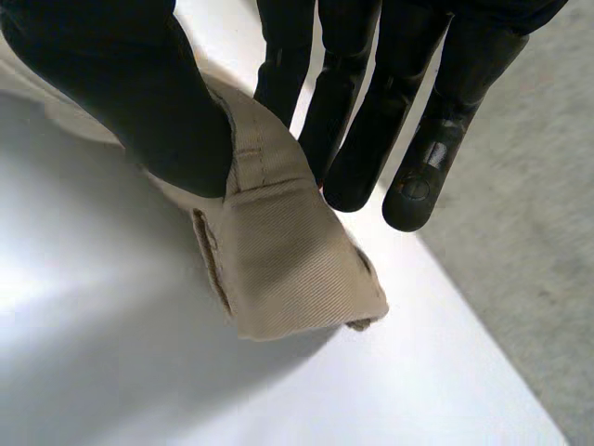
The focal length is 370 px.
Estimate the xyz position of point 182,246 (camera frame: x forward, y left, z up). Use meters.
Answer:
(0.295, 0.090, -0.022)

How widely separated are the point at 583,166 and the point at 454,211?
18.2 cm

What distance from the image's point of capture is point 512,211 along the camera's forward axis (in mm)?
564

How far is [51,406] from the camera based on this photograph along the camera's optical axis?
18.7 centimetres

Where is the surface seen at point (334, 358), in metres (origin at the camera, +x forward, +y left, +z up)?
(0.334, -0.037, -0.126)

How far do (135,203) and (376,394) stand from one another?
10.81 inches

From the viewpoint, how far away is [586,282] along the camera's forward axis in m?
0.527

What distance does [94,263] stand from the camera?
9.55 inches

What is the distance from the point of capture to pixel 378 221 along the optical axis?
0.576m

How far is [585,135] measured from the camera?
498 millimetres

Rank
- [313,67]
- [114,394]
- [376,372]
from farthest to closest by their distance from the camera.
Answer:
[313,67] > [376,372] > [114,394]

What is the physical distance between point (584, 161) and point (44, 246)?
2.077 ft

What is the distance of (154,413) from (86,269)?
3.95 inches

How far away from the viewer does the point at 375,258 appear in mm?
499

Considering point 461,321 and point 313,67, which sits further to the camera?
point 313,67

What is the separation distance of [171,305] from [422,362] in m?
0.310

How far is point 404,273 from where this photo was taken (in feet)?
1.743

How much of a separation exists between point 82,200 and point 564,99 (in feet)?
1.974

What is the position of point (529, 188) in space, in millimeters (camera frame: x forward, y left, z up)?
(546, -355, 48)

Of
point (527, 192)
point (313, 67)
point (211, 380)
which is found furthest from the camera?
point (313, 67)

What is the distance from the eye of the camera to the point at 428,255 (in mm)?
633

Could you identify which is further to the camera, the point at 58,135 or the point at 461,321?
the point at 461,321

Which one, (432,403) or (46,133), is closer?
(46,133)
